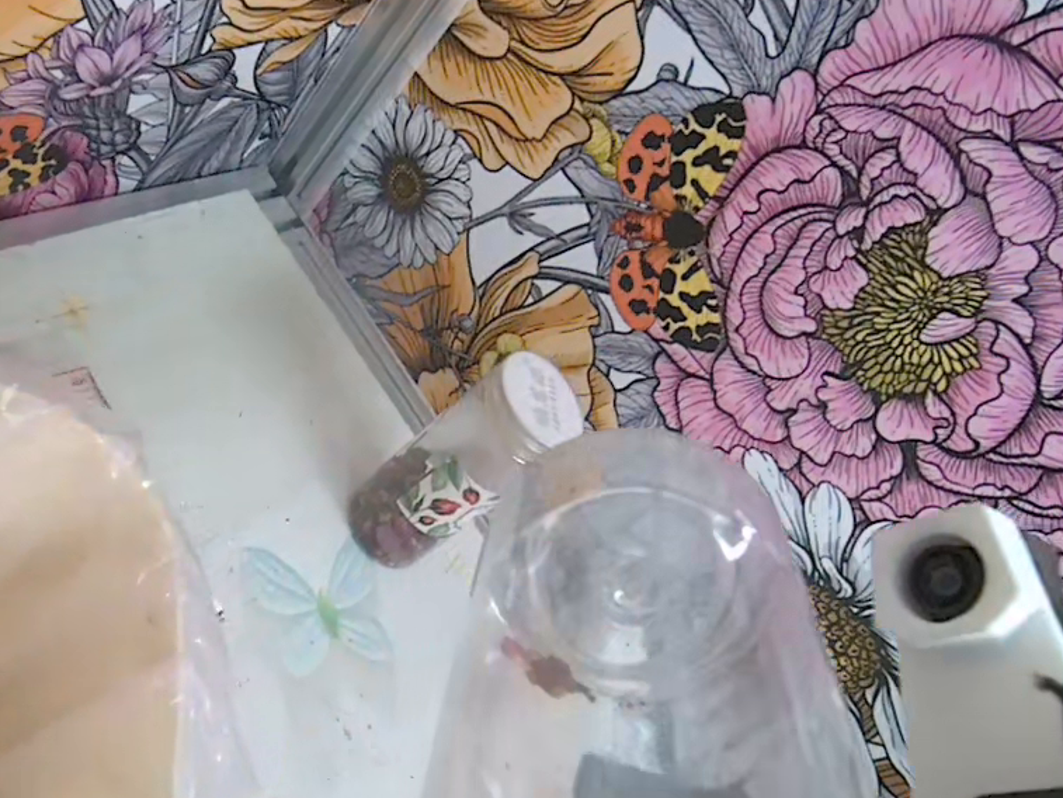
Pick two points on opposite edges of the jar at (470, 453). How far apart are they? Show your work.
True span: about 17.8 cm
Endpoints: (360, 545), (564, 376)
Apparent span = sqrt((564 - 360)^2 + (545 - 376)^2) = 265 px
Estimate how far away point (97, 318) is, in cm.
61.1
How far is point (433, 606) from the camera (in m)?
0.669
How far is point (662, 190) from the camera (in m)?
0.651
